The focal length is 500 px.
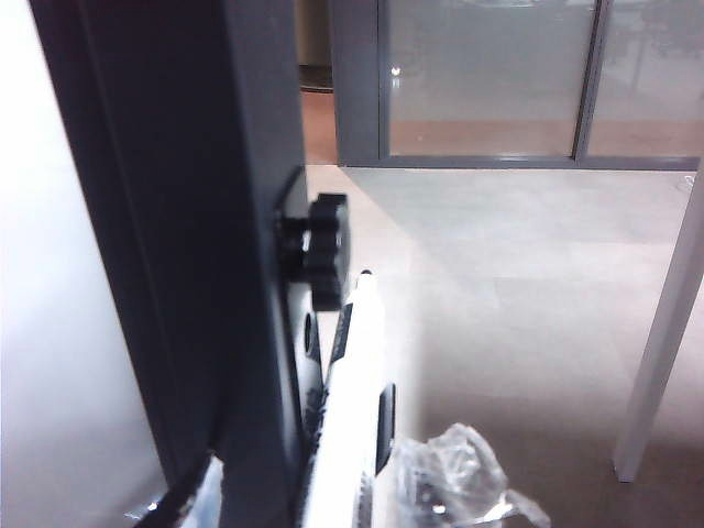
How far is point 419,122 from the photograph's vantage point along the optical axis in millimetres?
2281

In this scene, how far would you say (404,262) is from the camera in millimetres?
1739

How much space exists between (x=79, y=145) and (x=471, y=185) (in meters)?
2.335

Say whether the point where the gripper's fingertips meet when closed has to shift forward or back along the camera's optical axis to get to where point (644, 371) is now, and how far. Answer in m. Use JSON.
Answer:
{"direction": "forward", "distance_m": 0.845}

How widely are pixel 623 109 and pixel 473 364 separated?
5.055 feet

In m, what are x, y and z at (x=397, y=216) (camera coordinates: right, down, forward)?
(0.162, -0.190, 2.050)

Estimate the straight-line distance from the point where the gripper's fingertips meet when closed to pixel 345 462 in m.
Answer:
0.013

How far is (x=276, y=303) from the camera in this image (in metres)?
0.087

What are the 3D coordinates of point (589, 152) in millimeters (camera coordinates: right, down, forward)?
(1051, -501, 2289)

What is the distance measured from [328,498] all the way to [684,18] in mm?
2515

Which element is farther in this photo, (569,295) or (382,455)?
(569,295)

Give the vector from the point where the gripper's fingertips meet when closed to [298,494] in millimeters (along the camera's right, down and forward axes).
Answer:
(-4, 11, 9)

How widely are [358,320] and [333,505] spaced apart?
0.054 m

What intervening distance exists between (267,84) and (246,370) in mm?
51

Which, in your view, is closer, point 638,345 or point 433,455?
point 433,455

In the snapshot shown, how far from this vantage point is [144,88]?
0.070 m

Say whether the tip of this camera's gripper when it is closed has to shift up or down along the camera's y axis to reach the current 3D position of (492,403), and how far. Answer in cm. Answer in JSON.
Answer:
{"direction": "down", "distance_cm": 29.6}

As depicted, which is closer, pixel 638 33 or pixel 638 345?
pixel 638 345

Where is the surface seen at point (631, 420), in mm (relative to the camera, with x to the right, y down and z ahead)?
(541, 313, 993)

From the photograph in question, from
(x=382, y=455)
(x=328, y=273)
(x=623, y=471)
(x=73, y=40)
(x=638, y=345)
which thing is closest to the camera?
(x=73, y=40)

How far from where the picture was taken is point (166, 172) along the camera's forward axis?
0.248ft

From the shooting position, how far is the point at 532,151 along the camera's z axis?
91.04 inches

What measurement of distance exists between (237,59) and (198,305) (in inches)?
1.64

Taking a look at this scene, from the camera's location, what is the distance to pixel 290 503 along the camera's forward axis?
109 mm

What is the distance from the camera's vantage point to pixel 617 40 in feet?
6.722

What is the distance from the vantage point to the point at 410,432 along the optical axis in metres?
1.113

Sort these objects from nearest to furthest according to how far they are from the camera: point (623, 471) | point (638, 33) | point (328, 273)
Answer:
point (328, 273), point (623, 471), point (638, 33)
